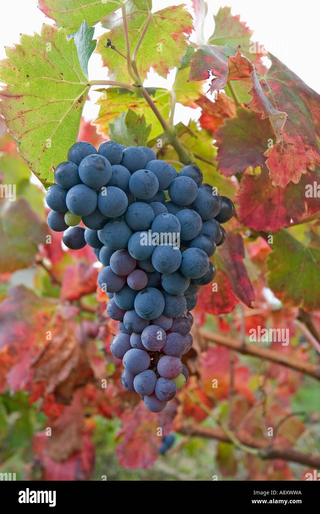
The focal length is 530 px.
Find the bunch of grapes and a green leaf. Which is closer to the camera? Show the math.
Bunch of grapes: at (142, 252), depth ≈ 22.3 cm
Green leaf: at (131, 101), depth ≈ 29.8 cm
Comparison: 22.3 < 29.8
Closer: bunch of grapes
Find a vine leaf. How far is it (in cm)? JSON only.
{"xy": [130, 129], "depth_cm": 26.0}
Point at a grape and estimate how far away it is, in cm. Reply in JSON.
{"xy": [115, 234], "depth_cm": 22.5}
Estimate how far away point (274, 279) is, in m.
0.333
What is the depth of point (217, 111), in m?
0.324
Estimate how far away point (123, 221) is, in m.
0.229
